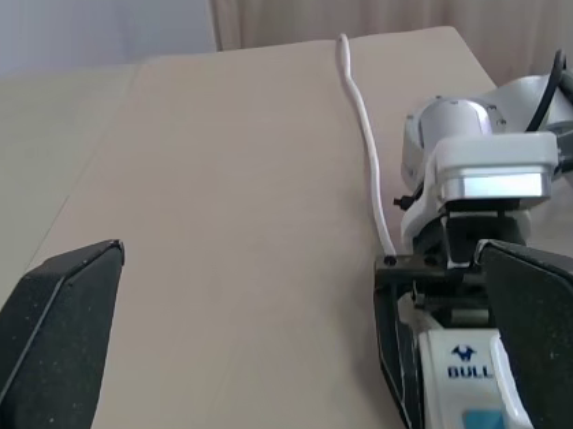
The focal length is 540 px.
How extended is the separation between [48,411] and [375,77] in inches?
22.40

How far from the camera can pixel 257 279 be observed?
1.150 feet

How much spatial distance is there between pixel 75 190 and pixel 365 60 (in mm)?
361

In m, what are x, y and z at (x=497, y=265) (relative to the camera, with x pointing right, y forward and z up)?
(0.038, 0.100, -0.009)

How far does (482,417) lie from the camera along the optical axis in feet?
0.743

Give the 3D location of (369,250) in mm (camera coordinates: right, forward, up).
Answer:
(55, 363, -24)

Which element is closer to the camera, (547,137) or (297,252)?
(547,137)

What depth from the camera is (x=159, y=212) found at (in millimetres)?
430

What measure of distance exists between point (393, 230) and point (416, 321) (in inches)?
4.22

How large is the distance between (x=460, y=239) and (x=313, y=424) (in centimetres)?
11.4

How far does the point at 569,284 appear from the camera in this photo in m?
0.078

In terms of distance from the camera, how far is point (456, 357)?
9.94 inches

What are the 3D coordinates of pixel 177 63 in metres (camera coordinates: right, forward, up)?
(-0.145, 0.709, 0.201)

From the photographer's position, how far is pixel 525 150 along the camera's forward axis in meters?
0.230

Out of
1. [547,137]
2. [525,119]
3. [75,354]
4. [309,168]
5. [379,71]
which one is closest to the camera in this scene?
[75,354]

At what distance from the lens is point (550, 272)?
82 mm

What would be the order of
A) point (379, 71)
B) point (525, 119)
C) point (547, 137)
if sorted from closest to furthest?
point (547, 137), point (525, 119), point (379, 71)

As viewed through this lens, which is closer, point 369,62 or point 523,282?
point 523,282

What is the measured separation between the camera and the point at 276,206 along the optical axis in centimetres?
41.6

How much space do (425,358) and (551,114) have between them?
0.541 ft

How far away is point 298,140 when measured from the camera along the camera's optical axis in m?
0.498

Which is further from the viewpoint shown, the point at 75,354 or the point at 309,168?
the point at 309,168

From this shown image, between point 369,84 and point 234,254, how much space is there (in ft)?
0.962
